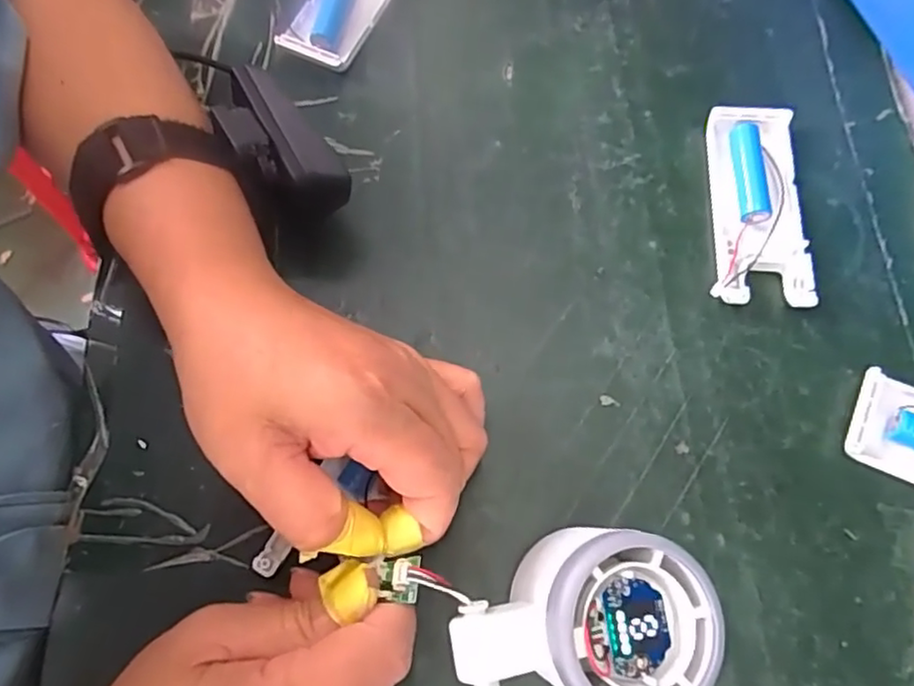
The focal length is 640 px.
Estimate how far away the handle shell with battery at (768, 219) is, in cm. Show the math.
Edges: (735, 107), (742, 305)
True span ≈ 9.5 cm
Span in the image = √((742 - 735)² + (305 - 107)²) = 198 px
Distance from the camera = focal length · true span / span in the image = 640 · 9.5 / 198 = 30.7 cm
